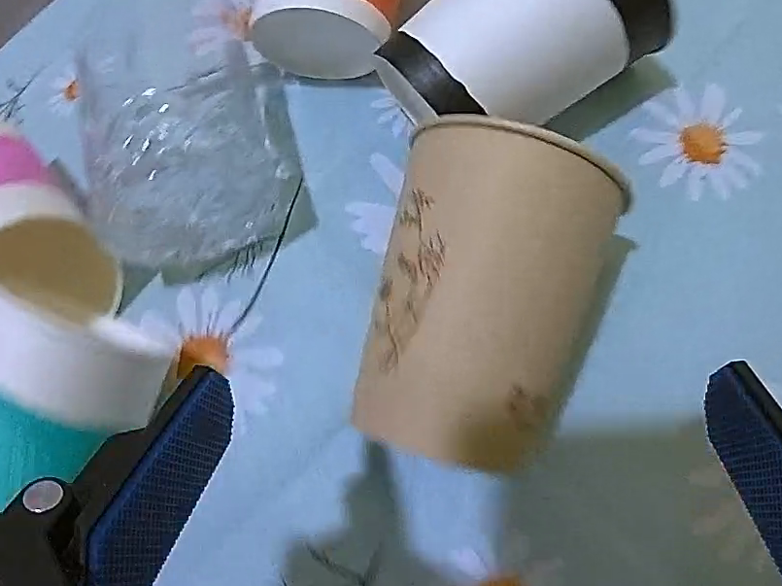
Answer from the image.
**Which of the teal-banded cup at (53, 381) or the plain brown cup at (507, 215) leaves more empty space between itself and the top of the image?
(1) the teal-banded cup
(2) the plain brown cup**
(1) the teal-banded cup

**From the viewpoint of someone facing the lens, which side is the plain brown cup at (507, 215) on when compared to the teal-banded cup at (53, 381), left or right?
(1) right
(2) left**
(2) left

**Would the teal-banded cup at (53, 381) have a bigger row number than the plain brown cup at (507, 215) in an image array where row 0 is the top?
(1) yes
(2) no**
(1) yes

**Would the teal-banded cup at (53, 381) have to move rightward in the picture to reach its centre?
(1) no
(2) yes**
(2) yes

